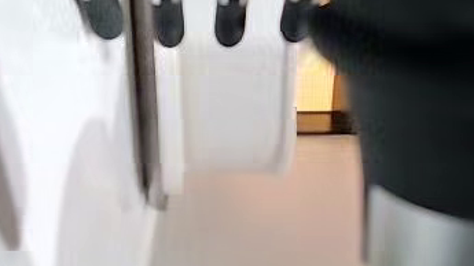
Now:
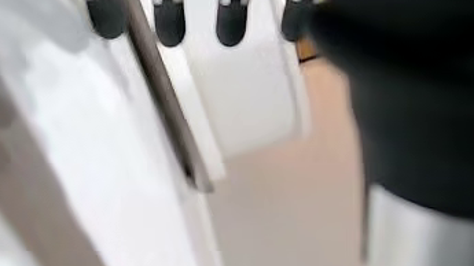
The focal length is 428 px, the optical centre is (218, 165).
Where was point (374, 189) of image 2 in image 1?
on the gripper
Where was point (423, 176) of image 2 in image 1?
on the gripper
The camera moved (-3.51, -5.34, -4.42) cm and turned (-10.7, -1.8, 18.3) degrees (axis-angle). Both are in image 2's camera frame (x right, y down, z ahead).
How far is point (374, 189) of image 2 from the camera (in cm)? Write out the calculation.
Same point in image 1: it moves with the camera, so can't triangulate
Estimated depth ~ 7.0 cm
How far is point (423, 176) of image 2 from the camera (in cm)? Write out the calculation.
Same point in image 1: it moves with the camera, so can't triangulate
Estimated depth ~ 6.2 cm
